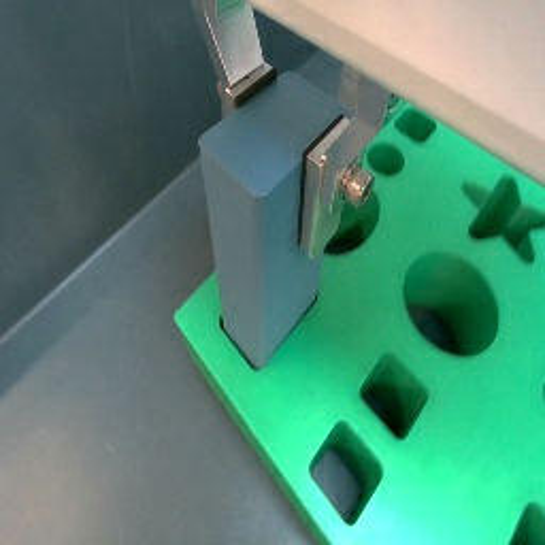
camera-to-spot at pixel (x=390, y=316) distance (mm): 186
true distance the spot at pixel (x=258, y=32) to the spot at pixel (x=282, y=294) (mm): 243
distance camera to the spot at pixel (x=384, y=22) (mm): 69
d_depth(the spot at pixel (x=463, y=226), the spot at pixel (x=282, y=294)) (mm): 59
